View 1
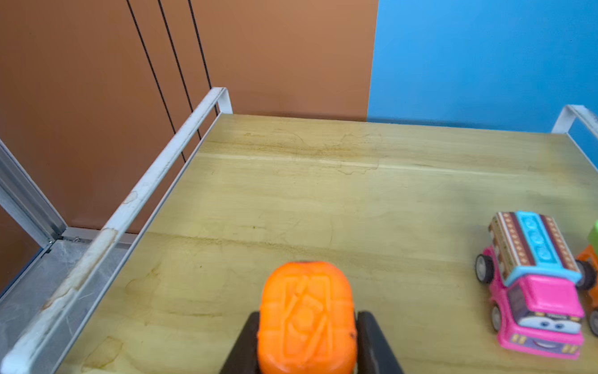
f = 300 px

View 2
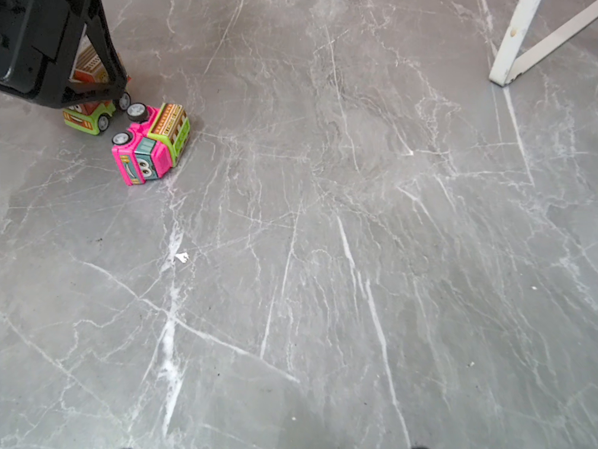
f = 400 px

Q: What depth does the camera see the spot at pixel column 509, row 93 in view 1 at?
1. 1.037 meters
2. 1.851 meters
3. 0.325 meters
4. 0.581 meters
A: 3
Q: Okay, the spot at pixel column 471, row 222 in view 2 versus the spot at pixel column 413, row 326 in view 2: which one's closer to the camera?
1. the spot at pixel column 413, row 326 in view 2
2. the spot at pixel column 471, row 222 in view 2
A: 1
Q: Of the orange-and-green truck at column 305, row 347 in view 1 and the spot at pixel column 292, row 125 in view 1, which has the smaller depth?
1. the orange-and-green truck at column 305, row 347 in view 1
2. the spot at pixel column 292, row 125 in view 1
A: 1
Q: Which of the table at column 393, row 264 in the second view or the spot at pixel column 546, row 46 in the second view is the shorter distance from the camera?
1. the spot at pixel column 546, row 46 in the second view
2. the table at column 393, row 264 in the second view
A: 2
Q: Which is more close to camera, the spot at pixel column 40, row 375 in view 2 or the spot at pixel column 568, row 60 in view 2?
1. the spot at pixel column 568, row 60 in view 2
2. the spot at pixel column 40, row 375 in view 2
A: 2
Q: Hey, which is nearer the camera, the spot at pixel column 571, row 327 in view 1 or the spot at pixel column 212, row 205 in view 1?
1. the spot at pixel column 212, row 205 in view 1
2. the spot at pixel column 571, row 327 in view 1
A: 2
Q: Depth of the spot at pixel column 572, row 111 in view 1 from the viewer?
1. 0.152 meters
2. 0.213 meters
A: 2
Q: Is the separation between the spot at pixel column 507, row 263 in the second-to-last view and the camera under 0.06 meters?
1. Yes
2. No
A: 2
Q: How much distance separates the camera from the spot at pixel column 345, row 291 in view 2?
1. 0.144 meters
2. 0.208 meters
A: 2
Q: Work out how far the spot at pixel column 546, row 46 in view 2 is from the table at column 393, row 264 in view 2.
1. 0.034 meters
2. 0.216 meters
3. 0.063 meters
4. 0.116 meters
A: 2
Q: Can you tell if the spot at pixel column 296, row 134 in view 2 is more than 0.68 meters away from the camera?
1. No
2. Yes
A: 1
